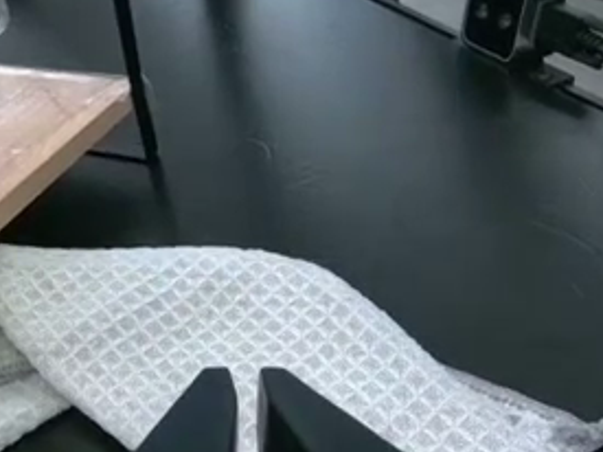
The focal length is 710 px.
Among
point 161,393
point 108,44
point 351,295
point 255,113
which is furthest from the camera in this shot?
point 108,44

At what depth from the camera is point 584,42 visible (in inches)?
15.61

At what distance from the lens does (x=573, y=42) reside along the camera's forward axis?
1.311ft

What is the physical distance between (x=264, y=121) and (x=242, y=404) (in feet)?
0.681

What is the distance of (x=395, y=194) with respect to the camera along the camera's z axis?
34.0cm

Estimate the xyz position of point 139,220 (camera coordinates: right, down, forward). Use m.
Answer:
(-0.079, -0.003, 0.336)

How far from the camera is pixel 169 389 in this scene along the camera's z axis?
23.6cm

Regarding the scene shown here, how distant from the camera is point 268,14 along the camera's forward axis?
20.47 inches

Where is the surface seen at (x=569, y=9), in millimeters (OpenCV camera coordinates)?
(135, -110, 402)

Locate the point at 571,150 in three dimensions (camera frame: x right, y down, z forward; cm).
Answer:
(12.2, -3.4, 35.7)

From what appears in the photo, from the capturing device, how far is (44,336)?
249mm

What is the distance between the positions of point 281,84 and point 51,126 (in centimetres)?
15.4

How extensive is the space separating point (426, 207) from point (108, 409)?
17.0 centimetres

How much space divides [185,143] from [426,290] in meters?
0.166

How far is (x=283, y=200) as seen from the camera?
342mm

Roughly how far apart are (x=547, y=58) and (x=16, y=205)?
294 millimetres

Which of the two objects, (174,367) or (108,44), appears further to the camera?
(108,44)

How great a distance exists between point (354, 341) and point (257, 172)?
138 mm

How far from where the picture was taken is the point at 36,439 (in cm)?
23.8

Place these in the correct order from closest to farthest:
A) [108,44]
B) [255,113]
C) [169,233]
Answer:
[169,233] → [255,113] → [108,44]

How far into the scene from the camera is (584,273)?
0.292 m

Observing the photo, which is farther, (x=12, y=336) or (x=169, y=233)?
(x=169, y=233)

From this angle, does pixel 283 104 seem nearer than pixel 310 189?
No
